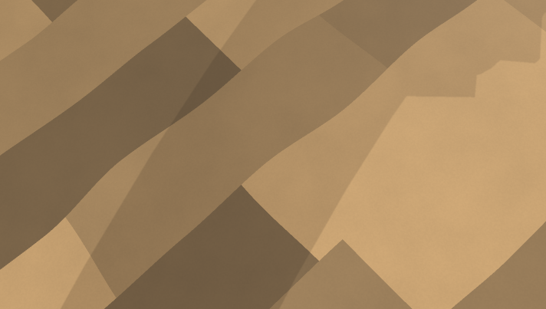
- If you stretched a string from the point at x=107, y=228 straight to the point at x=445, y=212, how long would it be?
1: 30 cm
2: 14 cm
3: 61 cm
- 2
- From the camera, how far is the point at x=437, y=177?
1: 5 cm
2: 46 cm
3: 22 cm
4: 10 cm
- 3
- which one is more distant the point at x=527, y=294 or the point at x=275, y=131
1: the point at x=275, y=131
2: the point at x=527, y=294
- 1
